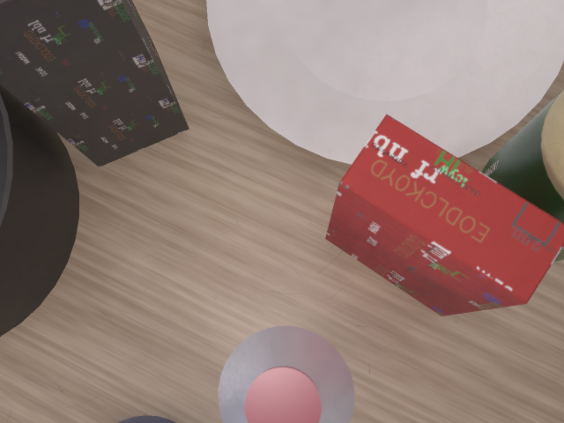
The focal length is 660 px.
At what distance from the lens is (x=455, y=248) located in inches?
10.79

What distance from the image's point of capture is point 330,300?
0.436 metres

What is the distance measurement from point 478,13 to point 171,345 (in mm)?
311

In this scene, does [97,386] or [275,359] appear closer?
[275,359]

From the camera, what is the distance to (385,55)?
462 millimetres

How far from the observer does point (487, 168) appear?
0.391 metres

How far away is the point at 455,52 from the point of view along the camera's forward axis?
1.513 ft

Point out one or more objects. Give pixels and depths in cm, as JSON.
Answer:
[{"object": "box", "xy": [441, 226], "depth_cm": 27.6}]

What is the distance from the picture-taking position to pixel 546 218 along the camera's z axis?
0.275 meters

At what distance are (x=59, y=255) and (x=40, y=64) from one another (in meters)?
0.160

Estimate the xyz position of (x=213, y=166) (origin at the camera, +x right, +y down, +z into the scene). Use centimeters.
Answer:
(-4.7, -3.1, 45.5)

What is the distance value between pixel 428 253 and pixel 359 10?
0.236 metres

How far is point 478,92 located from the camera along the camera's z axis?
1.471 feet

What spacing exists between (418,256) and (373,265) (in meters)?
0.104

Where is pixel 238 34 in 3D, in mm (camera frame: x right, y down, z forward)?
(-30, -122, 455)

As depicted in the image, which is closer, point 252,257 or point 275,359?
point 275,359

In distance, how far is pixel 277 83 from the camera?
0.452 meters
